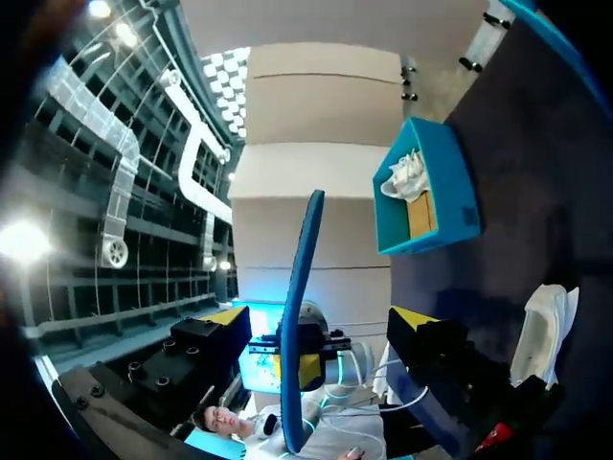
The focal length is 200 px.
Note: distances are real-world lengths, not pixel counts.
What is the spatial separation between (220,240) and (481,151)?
7.452 metres

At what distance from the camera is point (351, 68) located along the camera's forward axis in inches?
63.13

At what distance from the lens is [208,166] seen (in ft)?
19.057

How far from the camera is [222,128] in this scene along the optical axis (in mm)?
5323

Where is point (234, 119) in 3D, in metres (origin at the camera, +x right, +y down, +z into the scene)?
(-2.661, -3.615, 5.103)

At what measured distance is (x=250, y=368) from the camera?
5.136 feet

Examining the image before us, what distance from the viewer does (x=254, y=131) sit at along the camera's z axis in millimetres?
1900

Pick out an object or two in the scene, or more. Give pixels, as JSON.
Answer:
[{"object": "shoe", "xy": [546, 332]}, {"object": "insole", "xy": [302, 288]}]

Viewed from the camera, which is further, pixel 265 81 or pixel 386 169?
pixel 265 81

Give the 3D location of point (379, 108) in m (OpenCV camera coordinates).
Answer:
(0.665, -1.414, 1.857)

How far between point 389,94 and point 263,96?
138.3 centimetres

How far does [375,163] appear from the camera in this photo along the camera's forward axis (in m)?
1.930

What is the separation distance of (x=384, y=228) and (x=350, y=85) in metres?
1.864

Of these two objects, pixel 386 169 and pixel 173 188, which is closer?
pixel 386 169

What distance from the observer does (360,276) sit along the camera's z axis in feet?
6.484

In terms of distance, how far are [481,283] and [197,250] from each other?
7186 mm

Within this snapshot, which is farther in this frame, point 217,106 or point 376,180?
point 217,106

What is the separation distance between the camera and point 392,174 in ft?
2.149
